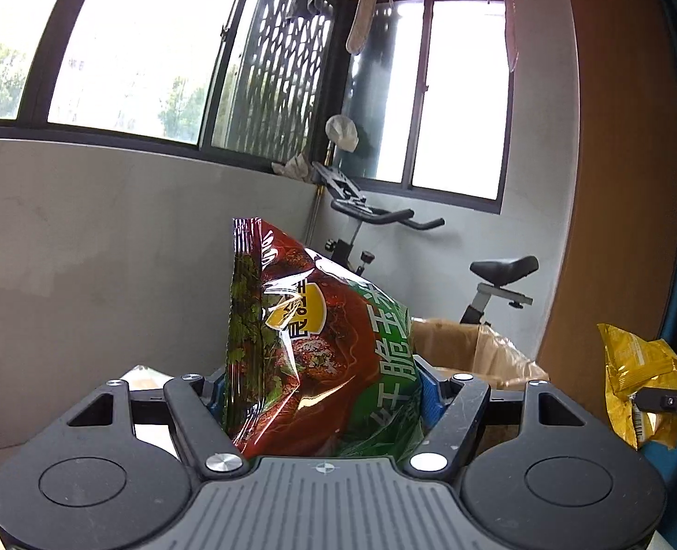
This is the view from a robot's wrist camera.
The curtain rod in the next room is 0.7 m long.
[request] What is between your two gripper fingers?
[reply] A shiny snack packet
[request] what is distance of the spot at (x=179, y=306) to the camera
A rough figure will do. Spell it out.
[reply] one hundred twenty-three centimetres
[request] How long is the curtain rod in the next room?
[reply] 0.7 m
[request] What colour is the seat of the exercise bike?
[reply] The seat of the exercise bike is black.
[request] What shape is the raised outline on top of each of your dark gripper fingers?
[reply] Oval
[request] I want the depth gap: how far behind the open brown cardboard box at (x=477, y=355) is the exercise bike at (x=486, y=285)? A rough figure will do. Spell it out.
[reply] fifty-five centimetres
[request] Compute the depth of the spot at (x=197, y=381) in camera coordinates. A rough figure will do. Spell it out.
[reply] ten centimetres
